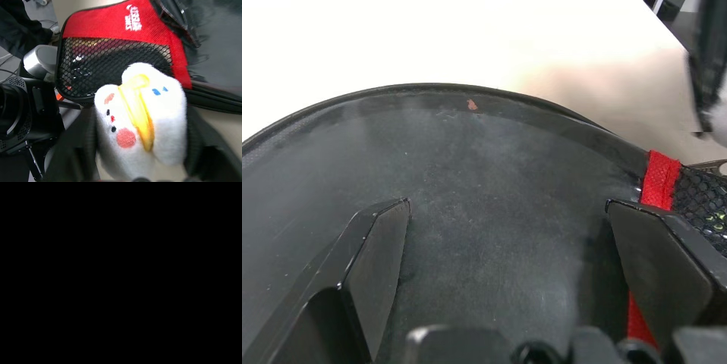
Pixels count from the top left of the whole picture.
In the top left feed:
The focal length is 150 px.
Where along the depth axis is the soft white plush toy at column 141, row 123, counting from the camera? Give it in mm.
Roughly 69 mm
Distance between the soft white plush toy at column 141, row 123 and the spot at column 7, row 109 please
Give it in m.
Roughly 0.208 m
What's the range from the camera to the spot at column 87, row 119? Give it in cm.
Roughly 7.9 cm
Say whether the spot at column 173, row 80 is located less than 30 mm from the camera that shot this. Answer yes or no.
No
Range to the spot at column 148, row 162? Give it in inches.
Roughly 2.8 in
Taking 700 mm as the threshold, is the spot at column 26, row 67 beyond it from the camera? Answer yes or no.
No
